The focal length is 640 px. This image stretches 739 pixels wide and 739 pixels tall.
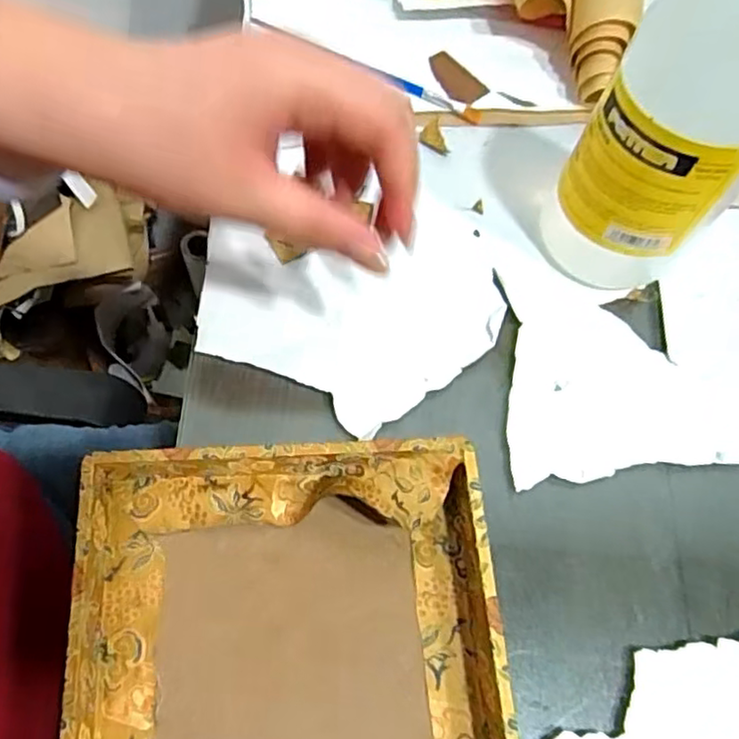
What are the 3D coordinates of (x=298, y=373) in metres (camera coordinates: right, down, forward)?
(-0.037, 0.003, 0.327)

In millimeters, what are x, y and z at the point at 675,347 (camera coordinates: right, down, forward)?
(158, -9, 357)

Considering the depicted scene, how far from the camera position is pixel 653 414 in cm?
33.7

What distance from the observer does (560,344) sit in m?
0.353

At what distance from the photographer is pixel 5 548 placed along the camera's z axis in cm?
31.8

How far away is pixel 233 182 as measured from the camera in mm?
245

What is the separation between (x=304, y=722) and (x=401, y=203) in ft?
0.724

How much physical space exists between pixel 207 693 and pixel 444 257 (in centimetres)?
25.6

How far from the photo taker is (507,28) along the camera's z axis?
451mm

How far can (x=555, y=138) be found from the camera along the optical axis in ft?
1.352

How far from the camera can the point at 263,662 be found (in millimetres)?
261

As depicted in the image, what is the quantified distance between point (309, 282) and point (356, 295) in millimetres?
27

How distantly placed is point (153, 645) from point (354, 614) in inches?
3.51

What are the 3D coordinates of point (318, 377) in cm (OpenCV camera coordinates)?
(-2.7, 0.5, 32.9)

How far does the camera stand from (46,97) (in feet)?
0.764

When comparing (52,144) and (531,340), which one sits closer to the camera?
(52,144)

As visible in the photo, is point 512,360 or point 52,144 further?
point 512,360

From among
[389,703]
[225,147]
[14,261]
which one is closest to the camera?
[225,147]

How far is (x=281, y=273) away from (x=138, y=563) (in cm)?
17.1

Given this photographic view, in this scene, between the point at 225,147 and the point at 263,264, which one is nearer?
the point at 225,147

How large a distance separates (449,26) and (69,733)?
44.8 cm

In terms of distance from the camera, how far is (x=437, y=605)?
10.99 inches

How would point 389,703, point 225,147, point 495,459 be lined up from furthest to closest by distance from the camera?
point 495,459
point 389,703
point 225,147
